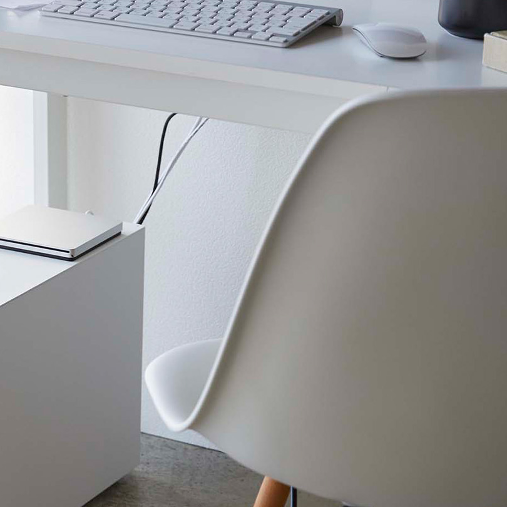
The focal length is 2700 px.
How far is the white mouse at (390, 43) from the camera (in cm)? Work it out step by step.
Edges: (355, 34), (427, 43)
Actual size ~ 7.5 cm
Size in pixels = sqrt((427 - 355)**2 + (43 - 34)**2) = 73 px
Depth = focal length * actual size / size in pixels = 2700 * 7.5 / 73 = 277.4 cm
